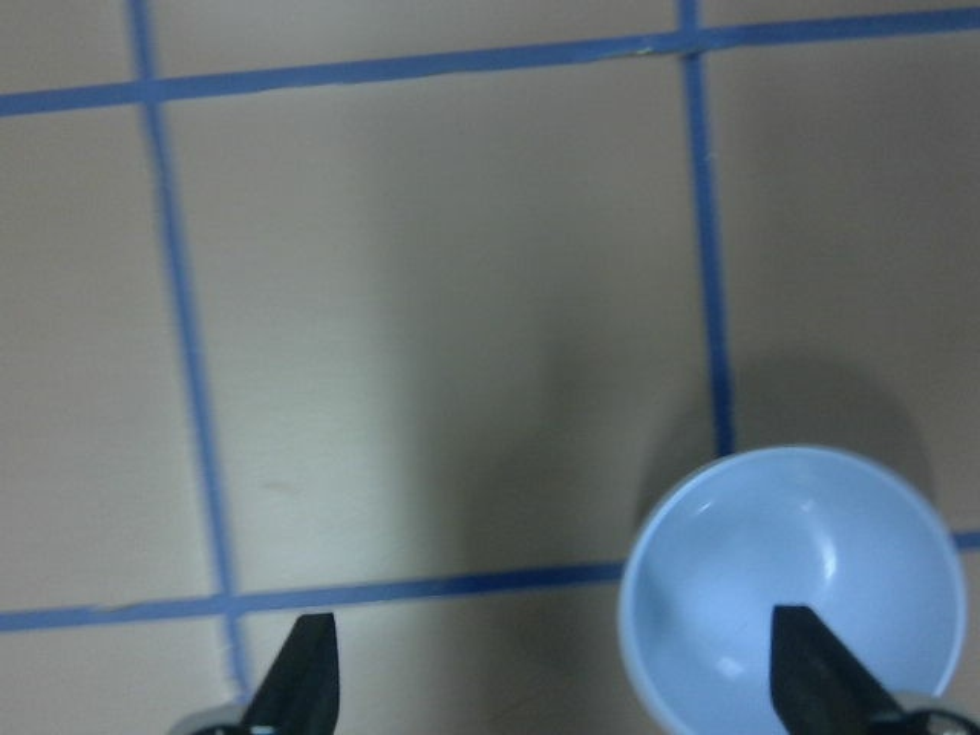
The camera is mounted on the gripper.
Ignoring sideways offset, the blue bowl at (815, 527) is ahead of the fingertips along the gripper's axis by 15.5 centimeters.
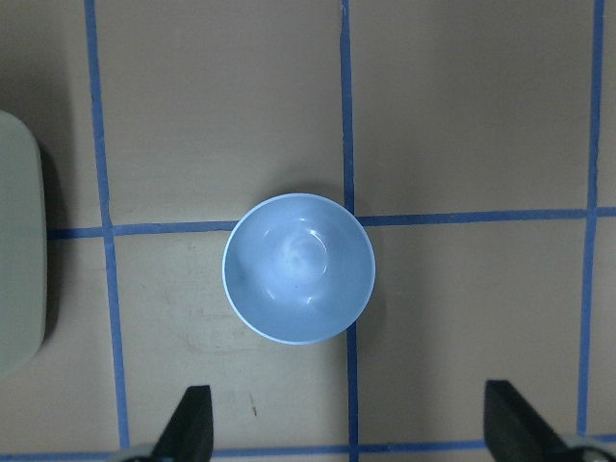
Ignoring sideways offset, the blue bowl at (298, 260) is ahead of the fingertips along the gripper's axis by 28.9 centimeters.
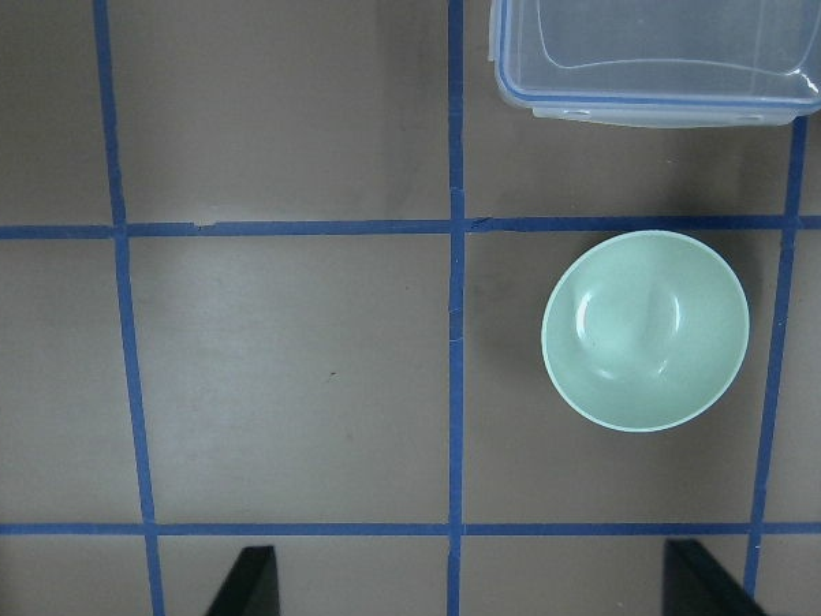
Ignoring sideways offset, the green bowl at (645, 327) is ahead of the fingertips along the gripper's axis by 30.5 centimeters.
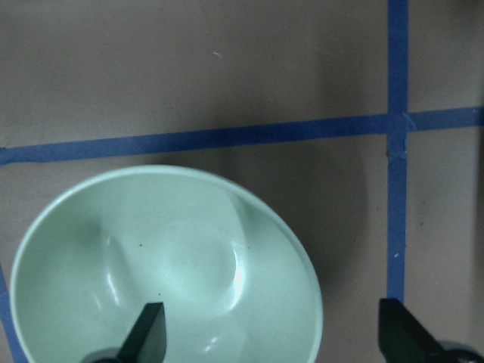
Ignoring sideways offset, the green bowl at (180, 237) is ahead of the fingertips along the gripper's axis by 3.6 centimeters.
